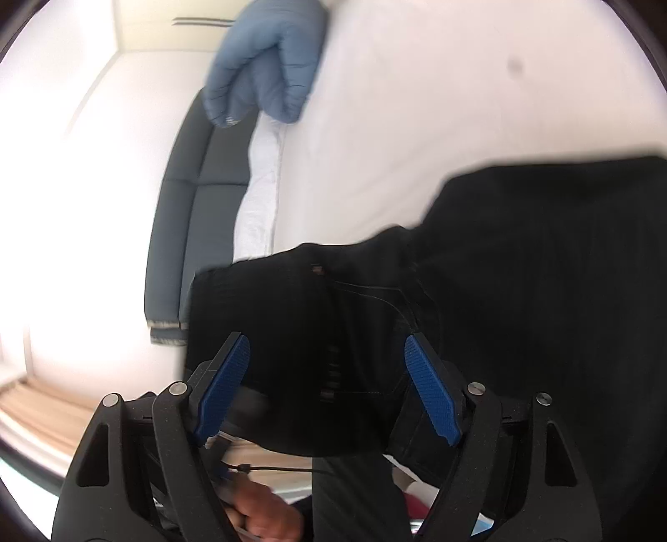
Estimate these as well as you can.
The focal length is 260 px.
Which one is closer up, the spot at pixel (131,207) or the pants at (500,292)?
pants at (500,292)

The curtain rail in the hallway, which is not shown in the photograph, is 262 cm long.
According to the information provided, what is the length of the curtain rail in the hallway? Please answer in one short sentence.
The curtain rail in the hallway is 262 cm long.

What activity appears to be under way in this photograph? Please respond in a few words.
Handling or folding a black garment

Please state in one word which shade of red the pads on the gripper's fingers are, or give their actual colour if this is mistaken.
Blue

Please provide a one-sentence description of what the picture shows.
A two-fingered gripper is positioned at a black garment lying on a bed with a white sheet, with a padded headboard and a folded quilted item in the background.

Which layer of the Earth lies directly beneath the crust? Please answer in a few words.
The mantle

